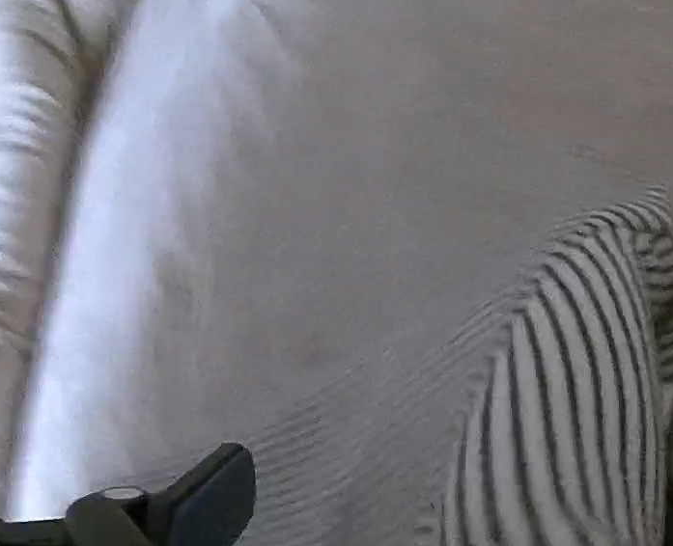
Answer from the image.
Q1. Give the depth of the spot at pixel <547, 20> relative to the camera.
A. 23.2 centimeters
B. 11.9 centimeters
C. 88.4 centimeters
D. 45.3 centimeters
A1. A

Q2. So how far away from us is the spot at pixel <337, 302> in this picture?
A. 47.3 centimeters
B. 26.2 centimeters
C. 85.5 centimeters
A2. B

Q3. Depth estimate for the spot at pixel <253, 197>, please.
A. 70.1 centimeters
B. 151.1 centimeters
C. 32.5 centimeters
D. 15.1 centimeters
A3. C

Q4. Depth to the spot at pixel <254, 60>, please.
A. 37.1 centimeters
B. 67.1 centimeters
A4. A

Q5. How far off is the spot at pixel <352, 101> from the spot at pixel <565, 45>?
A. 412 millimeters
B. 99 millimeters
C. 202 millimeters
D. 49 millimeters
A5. B

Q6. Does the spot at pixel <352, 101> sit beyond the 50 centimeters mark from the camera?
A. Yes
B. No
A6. B

